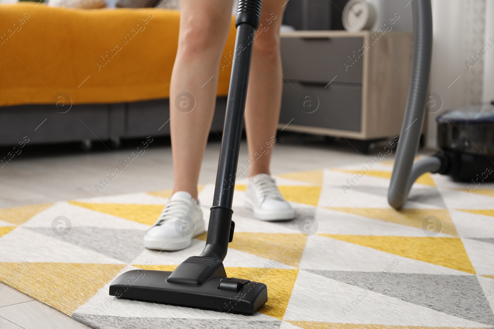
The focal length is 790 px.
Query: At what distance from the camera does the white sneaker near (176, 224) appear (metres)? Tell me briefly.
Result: I'd estimate 1.63 meters.
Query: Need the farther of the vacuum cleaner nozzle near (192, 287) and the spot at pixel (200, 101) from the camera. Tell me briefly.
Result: I'd go with the spot at pixel (200, 101).
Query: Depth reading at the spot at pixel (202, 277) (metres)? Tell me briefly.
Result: Around 1.32 meters.
